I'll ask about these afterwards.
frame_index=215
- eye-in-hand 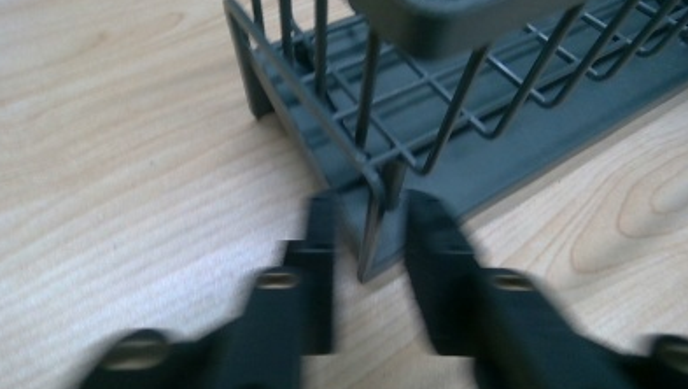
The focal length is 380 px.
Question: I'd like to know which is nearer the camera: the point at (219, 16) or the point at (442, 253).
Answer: The point at (442, 253).

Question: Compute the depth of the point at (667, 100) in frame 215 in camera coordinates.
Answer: About 19.4 cm.

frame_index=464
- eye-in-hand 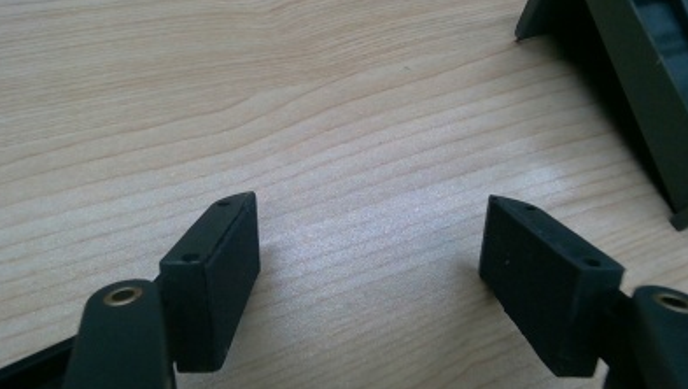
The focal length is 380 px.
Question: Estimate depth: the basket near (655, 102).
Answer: About 11.4 cm.

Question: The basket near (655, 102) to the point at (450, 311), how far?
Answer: About 8.7 cm.

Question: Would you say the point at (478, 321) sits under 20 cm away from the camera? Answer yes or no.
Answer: Yes.

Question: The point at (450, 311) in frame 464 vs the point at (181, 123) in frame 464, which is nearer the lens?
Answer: The point at (450, 311) in frame 464.

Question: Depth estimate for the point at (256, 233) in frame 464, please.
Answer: About 9.2 cm.

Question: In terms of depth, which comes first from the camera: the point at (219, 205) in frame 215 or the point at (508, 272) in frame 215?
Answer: The point at (508, 272) in frame 215.

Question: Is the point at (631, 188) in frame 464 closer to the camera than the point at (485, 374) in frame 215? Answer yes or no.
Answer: No.

